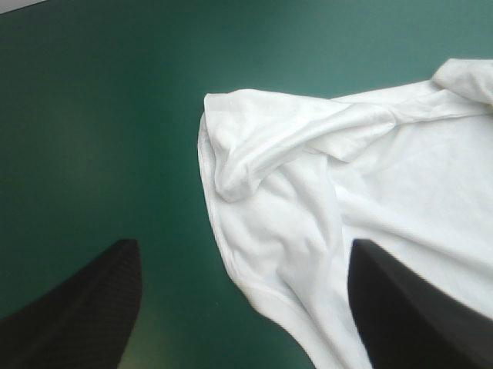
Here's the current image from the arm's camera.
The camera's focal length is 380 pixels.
How far off is the T-shirt at (308, 177) from the hand's fingertips, in cm?

25.6

